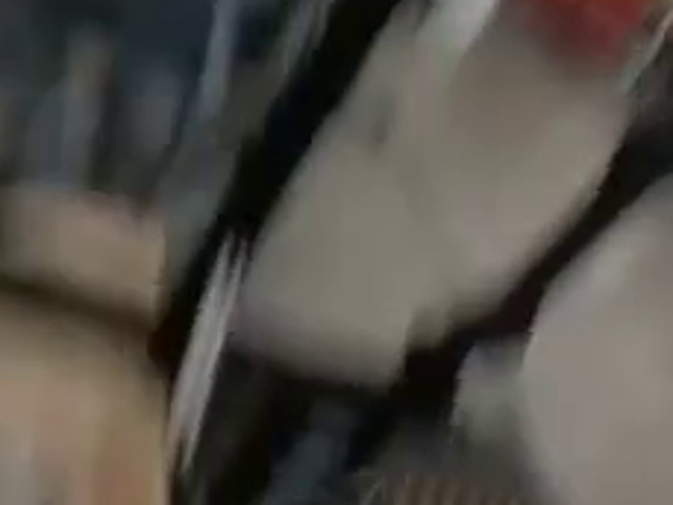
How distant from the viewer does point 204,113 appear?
249.5 centimetres

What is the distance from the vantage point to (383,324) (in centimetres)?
291.8

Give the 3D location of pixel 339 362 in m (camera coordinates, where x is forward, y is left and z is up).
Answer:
(0.984, -0.006, -0.112)

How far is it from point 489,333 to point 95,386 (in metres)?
0.34

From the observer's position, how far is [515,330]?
86.0 centimetres

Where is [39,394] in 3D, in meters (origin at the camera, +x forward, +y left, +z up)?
(0.771, 0.216, -0.109)

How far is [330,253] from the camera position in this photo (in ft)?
10.34

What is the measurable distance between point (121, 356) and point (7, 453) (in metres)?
0.17

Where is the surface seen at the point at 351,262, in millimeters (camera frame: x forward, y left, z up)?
(3164, -60, -36)

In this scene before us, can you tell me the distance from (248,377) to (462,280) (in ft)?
8.70

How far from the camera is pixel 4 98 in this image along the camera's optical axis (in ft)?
8.62

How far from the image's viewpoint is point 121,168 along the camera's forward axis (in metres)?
2.68

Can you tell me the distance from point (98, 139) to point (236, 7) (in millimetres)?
530

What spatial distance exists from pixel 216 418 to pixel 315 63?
34.7cm

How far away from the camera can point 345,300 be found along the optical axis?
9.613 ft

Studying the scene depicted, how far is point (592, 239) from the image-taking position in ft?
2.56

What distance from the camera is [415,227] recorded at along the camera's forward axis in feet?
12.09
